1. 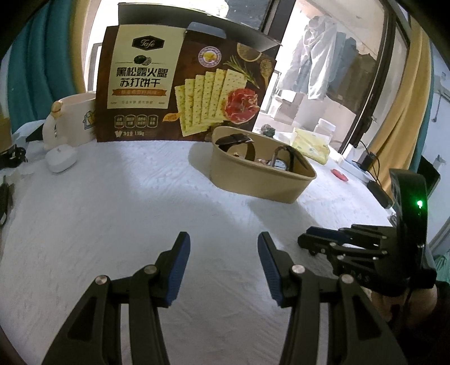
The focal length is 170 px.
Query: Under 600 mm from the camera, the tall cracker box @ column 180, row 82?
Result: yes
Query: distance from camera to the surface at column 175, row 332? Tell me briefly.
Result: Approximately 94 mm.
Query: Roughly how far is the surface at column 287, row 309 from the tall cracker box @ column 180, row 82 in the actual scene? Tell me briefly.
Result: They're about 341 mm apart.
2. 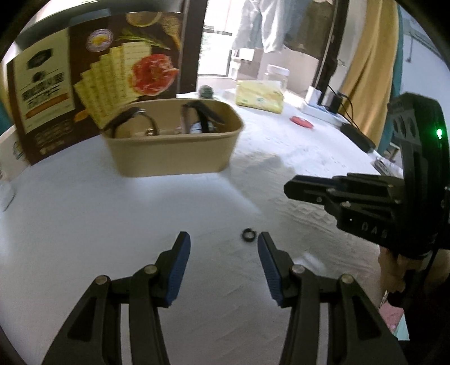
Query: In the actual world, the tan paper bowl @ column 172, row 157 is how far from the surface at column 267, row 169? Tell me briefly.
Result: They're about 124 mm apart.
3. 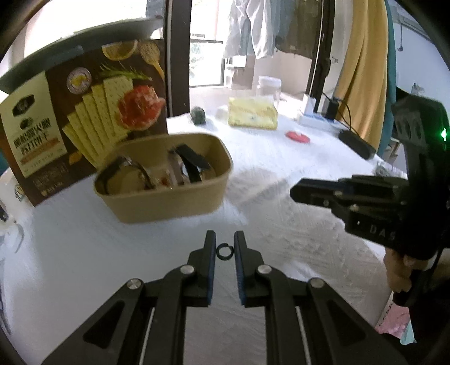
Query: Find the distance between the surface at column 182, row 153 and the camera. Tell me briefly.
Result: 172 mm.
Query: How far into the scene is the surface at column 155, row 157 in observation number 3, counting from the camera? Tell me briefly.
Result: Looks like 249 mm.
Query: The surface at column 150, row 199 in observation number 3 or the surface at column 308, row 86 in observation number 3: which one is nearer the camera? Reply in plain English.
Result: The surface at column 150, row 199 in observation number 3, I think.
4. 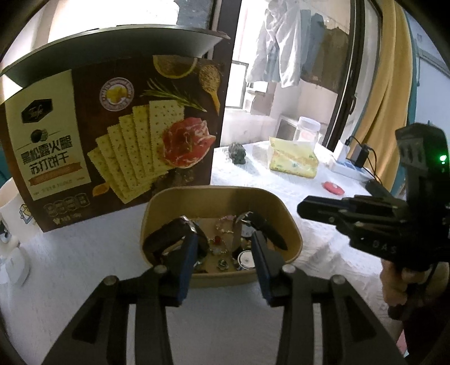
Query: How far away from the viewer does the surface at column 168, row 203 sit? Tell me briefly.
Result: Around 211 mm.
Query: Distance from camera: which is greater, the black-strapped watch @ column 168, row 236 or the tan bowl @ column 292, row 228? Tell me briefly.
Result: Probably the tan bowl.
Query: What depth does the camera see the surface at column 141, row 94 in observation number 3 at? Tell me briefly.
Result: Around 230 mm.
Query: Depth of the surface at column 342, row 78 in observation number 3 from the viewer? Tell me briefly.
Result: About 647 mm.
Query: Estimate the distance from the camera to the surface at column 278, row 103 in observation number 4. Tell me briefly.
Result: Somewhere near 2017 mm.
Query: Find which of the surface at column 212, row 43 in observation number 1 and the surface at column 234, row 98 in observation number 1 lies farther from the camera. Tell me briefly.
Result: It's the surface at column 234, row 98 in observation number 1.
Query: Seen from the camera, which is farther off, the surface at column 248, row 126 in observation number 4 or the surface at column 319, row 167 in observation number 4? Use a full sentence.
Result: I think the surface at column 248, row 126 in observation number 4.
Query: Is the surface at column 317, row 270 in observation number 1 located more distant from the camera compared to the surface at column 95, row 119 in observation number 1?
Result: no
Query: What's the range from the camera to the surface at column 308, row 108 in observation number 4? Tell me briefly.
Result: I'd say 1834 mm.
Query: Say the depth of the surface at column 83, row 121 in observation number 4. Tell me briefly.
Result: About 134 mm from the camera.
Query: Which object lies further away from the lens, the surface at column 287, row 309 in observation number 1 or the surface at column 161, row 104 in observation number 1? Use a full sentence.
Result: The farther one is the surface at column 161, row 104 in observation number 1.
